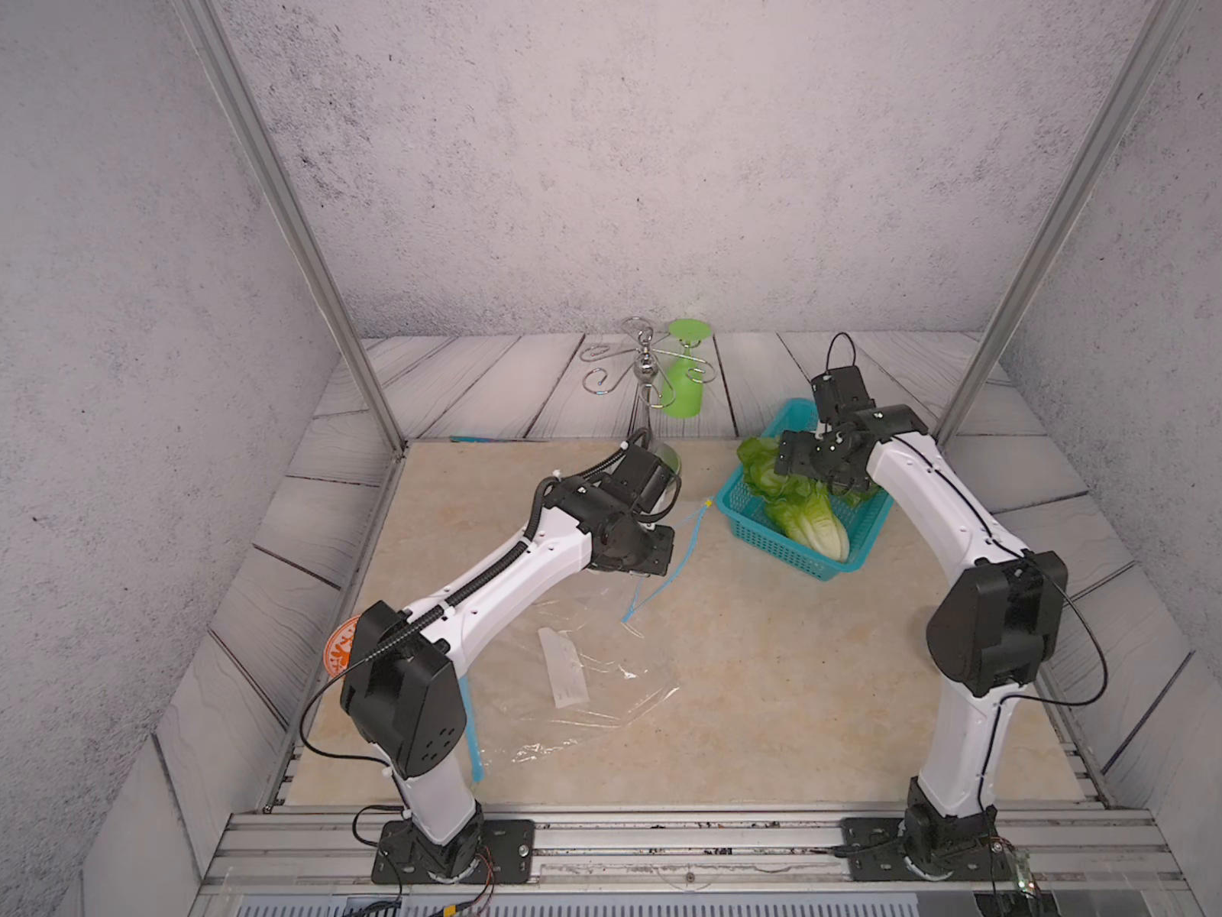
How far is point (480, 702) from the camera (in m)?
0.867
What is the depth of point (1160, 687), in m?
0.758
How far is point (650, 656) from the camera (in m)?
0.926
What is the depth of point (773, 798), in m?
0.793
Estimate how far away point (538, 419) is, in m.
1.241
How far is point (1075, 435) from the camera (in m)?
0.900
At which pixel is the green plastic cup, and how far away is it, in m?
(682, 385), 1.083 m
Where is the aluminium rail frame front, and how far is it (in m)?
(1148, 876), 0.726 m
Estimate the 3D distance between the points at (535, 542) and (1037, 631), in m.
0.469
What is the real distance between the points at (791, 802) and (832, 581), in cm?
36.7
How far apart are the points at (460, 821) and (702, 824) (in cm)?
32.9
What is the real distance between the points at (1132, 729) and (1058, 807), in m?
0.149
